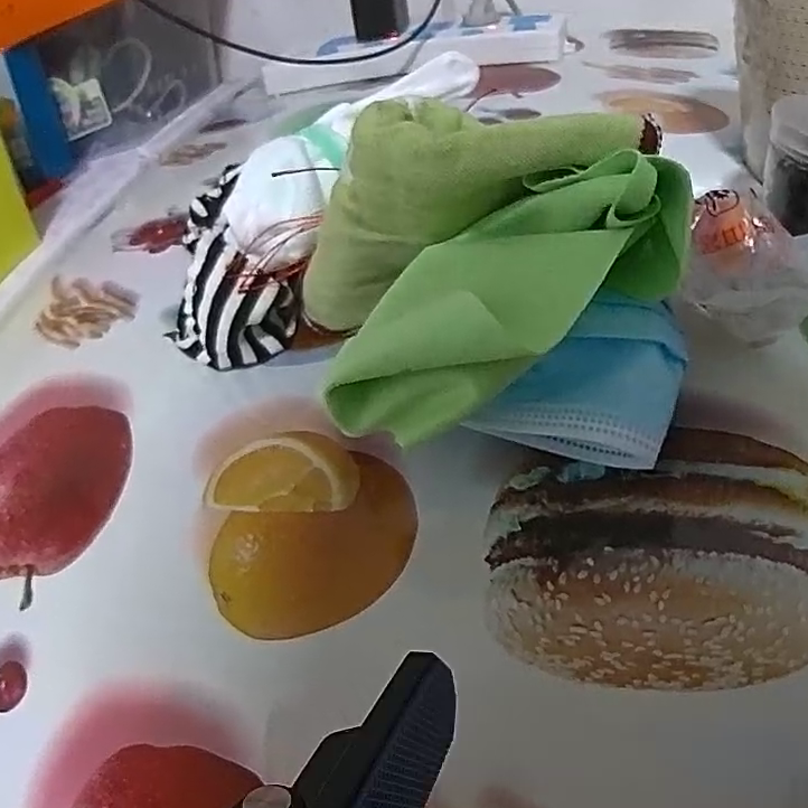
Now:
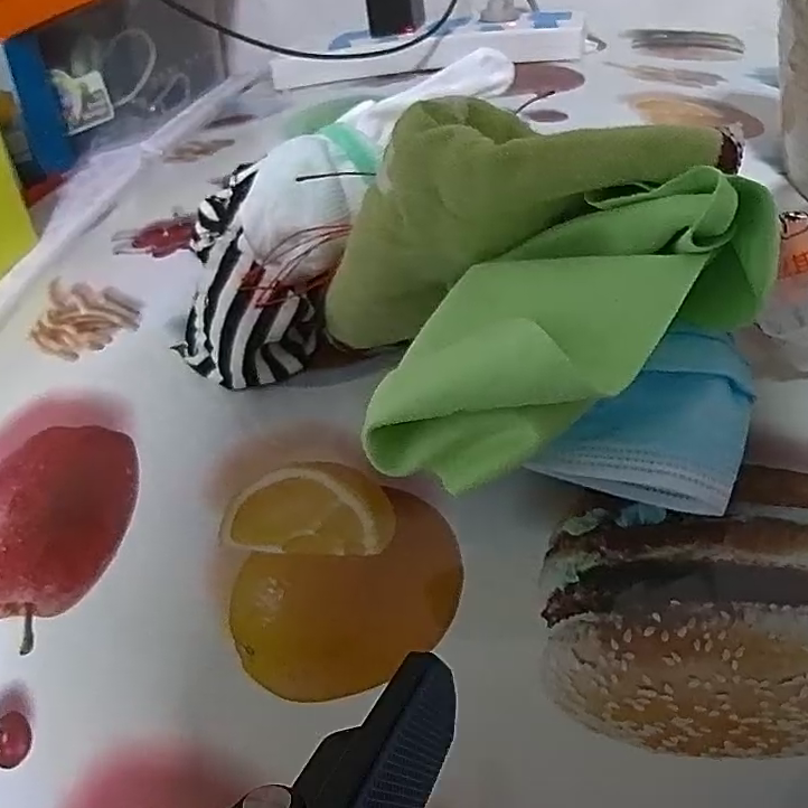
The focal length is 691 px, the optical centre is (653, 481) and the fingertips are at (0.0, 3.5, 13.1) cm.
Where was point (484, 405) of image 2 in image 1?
[426, 365]
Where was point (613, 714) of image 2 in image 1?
[546, 648]
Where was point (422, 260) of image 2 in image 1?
[386, 245]
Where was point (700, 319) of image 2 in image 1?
[632, 290]
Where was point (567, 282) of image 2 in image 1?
[506, 257]
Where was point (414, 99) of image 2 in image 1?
[377, 98]
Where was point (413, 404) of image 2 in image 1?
[363, 365]
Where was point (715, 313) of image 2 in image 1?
[647, 285]
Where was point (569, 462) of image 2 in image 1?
[511, 422]
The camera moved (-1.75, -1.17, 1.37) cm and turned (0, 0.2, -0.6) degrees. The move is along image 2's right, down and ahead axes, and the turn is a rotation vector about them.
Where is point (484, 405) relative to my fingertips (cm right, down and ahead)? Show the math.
In image 1: (426, 365)
Lens distortion: too large to triangulate
Estimated depth ~ 13.8 cm
Right of the camera = (x - centre x) * depth / focal length = (484 - 653) * 13.8 / 691 = -3.4 cm
Down from the camera = (y - centre y) * depth / focal length = (405 - 481) * 13.8 / 691 = -1.5 cm
Offset = (right, down, depth) - fingertips = (-3.4, -1.5, 13.8) - (0.0, 3.5, 13.1) = (-3.4, -5.0, 0.7) cm
If I closed now, would that point be between the fingertips? no
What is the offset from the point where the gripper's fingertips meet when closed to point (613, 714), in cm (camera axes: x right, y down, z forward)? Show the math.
In image 1: (546, 648)
Lens distortion: small
With the camera's turn undone = (546, 648) rotated by (0, -0.2, 0.6) degrees = (542, 647)
Parallax in x = 542 - 613 = -71 px
Pixels from centre = 542 - 653 = -111 px
Depth = (focal length * move right - pixels from centre * move ahead) / parallax = (691 * (-1.75) - (-111) * 1.37) / (-71) = (-1209.25 - (-152.07)) / (-71) = -1057.18 / (-71) = 14.9 cm
Right of the camera ~ -0.9 cm
Down from the camera ~ 5.3 cm
Offset = (right, down, depth) - fingertips = (-0.9, 5.3, 14.9) - (0.0, 3.5, 13.1) = (-0.9, 1.8, 1.8) cm
If I closed now, would that point be between the fingertips? no
